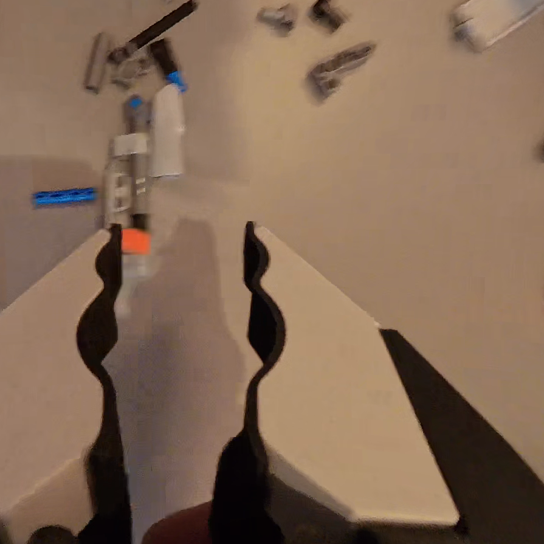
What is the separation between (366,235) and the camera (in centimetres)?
23.0

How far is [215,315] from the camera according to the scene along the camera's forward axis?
201 millimetres

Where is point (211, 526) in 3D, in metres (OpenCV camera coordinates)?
(-0.025, 0.099, 0.187)

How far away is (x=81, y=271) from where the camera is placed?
103 mm

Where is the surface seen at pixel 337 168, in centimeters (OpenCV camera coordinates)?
(2.6, -4.6, 23.0)

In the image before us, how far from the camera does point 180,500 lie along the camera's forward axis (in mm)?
186

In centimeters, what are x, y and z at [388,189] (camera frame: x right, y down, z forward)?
(4.9, -3.7, 23.7)

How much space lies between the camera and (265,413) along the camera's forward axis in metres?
0.077

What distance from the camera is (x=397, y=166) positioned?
241 millimetres

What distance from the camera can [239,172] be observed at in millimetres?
213

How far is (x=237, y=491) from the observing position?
0.620 feet

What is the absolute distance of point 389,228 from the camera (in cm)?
23.5
